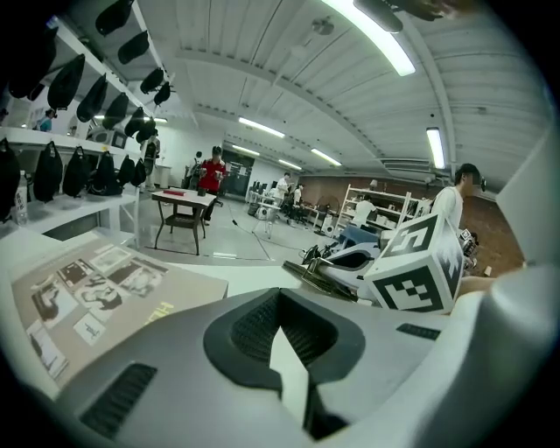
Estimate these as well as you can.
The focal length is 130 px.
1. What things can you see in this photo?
There are gripper parts, a cube with black-and-white markers, a cardboard-coloured panel with pictures, a wooden table, shelves, rows of hanging dark items, ceiling lights and several people.
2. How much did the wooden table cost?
I can't tell that from the photo.
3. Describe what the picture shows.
A fisheye view from a gripper looks across a large, brightly lit workshop-like room where several people stand or work among tables and shelves.
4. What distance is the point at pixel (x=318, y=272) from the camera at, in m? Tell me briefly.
Roughly 0.21 metres from the viewpoint.
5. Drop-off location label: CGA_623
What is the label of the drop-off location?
CGA_623
